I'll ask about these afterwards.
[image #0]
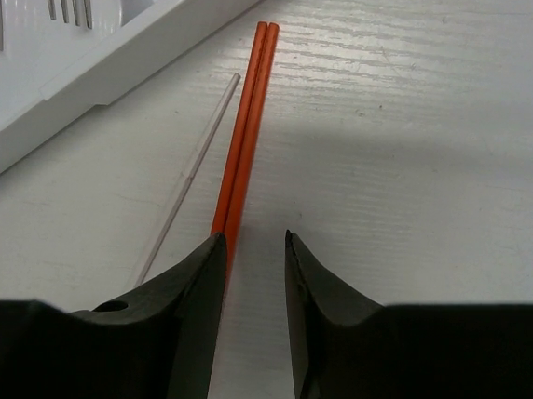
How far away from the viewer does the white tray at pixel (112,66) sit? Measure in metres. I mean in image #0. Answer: 0.129
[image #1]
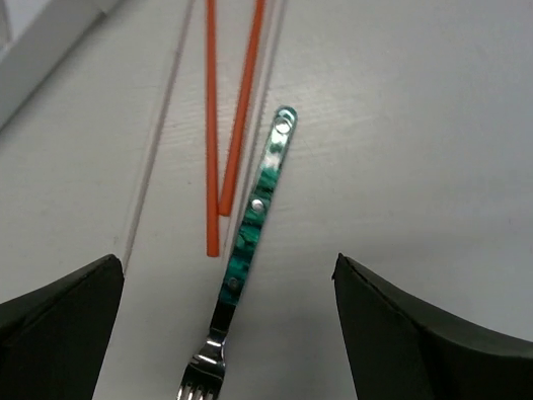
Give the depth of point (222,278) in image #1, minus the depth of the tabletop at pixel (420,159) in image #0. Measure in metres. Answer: 0.076
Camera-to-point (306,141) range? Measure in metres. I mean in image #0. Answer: 0.160
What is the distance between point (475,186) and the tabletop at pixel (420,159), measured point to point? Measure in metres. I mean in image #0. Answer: 0.027
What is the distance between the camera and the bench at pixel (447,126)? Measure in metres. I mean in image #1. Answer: 0.227
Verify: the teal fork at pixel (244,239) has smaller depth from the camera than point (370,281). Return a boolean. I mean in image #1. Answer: False
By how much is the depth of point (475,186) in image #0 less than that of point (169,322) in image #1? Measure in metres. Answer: 0.078
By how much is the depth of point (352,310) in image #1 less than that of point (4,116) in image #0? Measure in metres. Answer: 0.038
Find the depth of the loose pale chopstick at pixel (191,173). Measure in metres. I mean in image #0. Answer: 0.168
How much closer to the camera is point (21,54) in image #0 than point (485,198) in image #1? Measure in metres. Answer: 0.068
